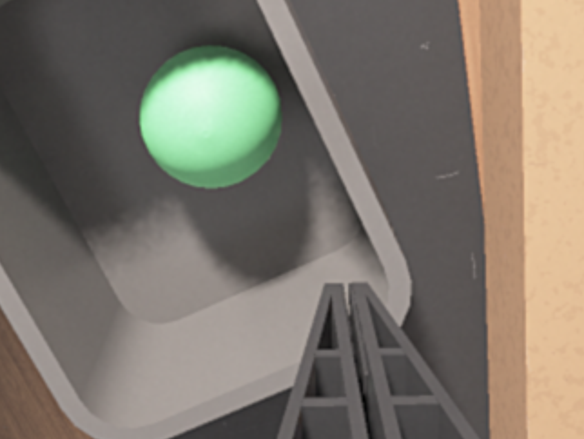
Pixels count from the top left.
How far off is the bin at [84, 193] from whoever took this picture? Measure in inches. 10.4 in
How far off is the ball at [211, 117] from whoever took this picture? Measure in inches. 8.6 in
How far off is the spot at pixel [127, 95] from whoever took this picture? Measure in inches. 10.0 in
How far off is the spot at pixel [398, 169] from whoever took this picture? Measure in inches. 10.5 in
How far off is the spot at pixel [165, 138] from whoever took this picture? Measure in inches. 8.8 in
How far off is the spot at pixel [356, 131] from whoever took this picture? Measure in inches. 10.4 in
